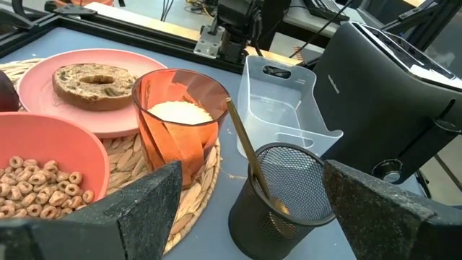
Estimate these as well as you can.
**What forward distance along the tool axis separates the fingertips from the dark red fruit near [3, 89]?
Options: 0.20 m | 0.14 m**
0.14 m

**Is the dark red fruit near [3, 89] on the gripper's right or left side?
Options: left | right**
left

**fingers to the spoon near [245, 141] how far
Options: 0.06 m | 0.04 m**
0.06 m

